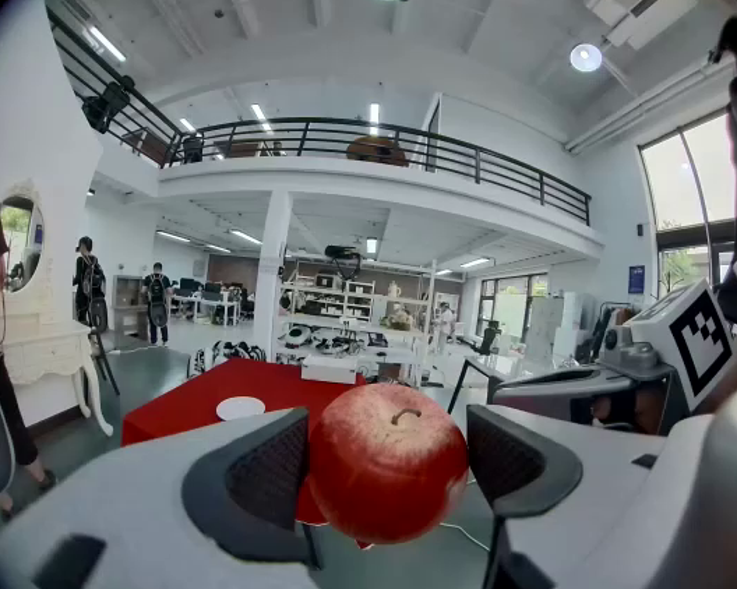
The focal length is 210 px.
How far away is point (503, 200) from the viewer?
247.7 cm

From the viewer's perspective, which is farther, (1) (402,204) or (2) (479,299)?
(2) (479,299)

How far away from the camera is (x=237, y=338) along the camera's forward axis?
183.51 inches

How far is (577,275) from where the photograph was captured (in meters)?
3.074

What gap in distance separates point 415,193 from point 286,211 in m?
1.699

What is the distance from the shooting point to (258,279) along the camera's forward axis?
2.569 meters

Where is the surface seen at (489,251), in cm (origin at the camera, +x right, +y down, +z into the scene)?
(297.0, -109.0, 469.1)

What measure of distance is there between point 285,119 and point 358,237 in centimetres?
308.0

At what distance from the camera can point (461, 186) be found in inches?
97.11

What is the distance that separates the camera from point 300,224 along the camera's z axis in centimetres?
457.6

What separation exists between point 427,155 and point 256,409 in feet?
11.384

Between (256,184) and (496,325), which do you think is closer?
(256,184)

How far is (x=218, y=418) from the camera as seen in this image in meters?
0.526

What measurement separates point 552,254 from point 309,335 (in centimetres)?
526.6

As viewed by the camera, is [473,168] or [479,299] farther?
[479,299]

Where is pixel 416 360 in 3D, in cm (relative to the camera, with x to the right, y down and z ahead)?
(65.2, 90.9, 273.8)

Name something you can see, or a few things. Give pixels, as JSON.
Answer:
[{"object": "apple", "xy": [384, 465]}]

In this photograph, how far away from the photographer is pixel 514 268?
16.382 ft
